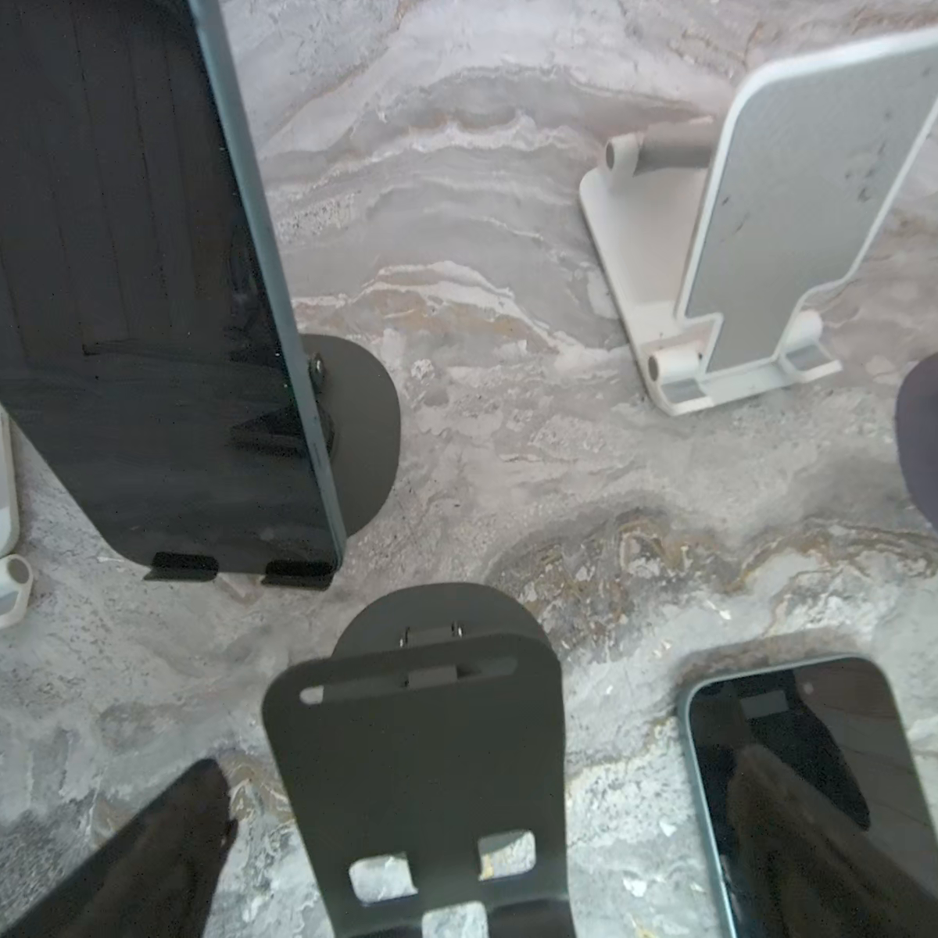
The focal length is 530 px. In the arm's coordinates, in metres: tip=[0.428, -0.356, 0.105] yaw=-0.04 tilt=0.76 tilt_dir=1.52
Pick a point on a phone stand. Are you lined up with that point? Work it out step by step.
Phone stand: pixel (418, 744)
Going straight down, the gripper lands at: (473, 777)
Offset right in the image ~ -0.010 m
Offset up in the image ~ 0.007 m
Image right, in the arm's axes = (cos(yaw), sin(yaw)) = (cos(-0.04), sin(-0.04)) = (0.999, -0.040)
Image up, in the arm's axes = (-sin(yaw), cos(yaw)) = (0.040, 0.999)
Move = offset right * image right + offset up * image up = -0.010 * (0.999, -0.040) + 0.007 * (0.040, 0.999) = (-0.010, 0.007) m
Target = tip + move = (0.428, -0.356) + (-0.010, 0.007) = (0.418, -0.349) m
Distance to move = sqrt((-0.010)**2 + 0.007**2) = 0.012 m
Lined up (within 0.02 m)? 0.012 < 0.02, so yes
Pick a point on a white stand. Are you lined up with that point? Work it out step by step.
White stand: pixel (736, 220)
Going straight down, the gripper lands at: (473, 777)
Offset right in the image ~ 0.076 m
Offset up in the image ~ 0.133 m
Image right, in the arm's axes = (cos(yaw), sin(yaw)) = (cos(-0.04), sin(-0.04)) = (0.999, -0.040)
Image up, in the arm's axes = (-sin(yaw), cos(yaw)) = (0.040, 0.999)
Move = offset right * image right + offset up * image up = 0.076 * (0.999, -0.040) + 0.133 * (0.040, 0.999) = (0.081, 0.130) m
Target = tip + move = (0.428, -0.356) + (0.081, 0.130) = (0.509, -0.226) m
Distance to move = sqrt(0.081**2 + 0.130**2) = 0.153 m
Lined up (within 0.02 m)? 0.153 >= 0.02, so no
